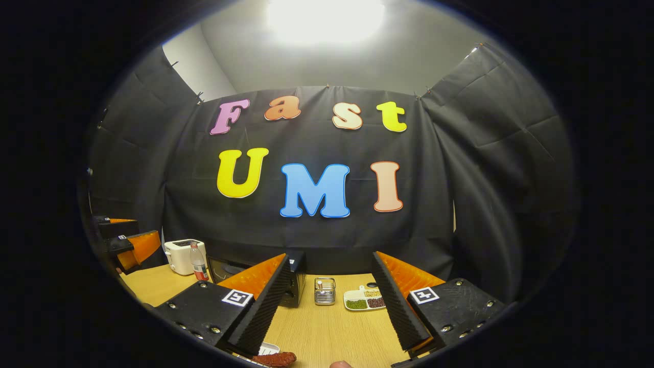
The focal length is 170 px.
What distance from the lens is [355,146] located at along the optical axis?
0.846 m

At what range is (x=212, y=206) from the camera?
2.454ft

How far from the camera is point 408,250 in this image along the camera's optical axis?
2.382 ft

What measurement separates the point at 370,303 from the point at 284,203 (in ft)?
2.040

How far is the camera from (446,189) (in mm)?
745

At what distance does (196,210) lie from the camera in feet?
2.409

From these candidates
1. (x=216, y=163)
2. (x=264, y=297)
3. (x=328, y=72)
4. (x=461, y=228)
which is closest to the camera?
(x=264, y=297)

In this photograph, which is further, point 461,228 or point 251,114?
point 251,114

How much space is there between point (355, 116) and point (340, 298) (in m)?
1.042

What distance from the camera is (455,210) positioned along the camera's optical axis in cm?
69.3

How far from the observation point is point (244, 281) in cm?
8.8

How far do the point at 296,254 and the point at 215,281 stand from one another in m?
0.348

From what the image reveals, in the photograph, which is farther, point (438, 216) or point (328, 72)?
point (328, 72)

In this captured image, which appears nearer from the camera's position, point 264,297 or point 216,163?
point 264,297

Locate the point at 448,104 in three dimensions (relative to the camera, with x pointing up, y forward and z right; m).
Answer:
(0.603, 0.707, 0.769)

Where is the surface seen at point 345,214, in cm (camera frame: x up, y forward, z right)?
(-14.7, 76.6, 7.7)

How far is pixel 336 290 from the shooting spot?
0.540m

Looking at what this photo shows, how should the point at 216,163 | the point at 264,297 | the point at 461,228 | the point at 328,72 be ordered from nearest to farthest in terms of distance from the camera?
1. the point at 264,297
2. the point at 461,228
3. the point at 216,163
4. the point at 328,72

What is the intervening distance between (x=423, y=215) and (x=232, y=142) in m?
1.173

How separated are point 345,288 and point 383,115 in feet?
3.541

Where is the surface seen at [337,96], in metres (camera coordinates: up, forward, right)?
(0.693, 0.944, 0.058)

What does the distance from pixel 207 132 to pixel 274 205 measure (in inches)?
30.35

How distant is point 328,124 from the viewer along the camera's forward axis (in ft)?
2.868
